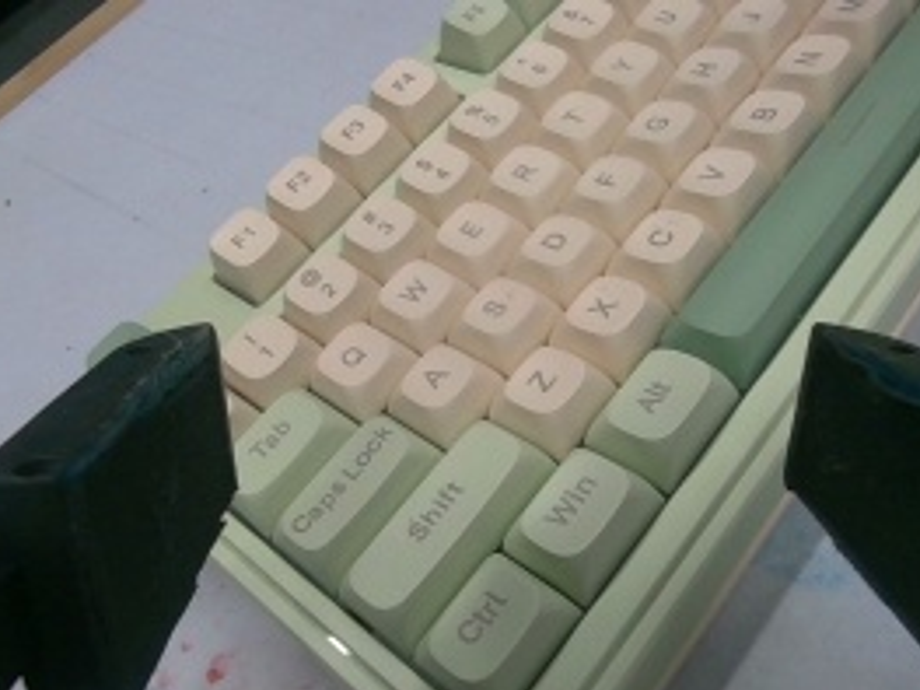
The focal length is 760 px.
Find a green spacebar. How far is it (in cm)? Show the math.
Pixel: (732, 323)
Opposite edges: (811, 148), (884, 202)
Span in the image = √((884 - 811)² + (202 - 148)²) = 91 px
Real span ≈ 1.7 cm
Distance from the camera = focal length × real span / span in the image = 760 × 1.7 / 91 = 14.2 cm
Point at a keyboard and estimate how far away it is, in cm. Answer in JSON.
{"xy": [627, 183], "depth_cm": 15.5}
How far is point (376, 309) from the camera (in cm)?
15.8
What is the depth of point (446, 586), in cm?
12.4
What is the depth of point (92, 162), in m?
0.303
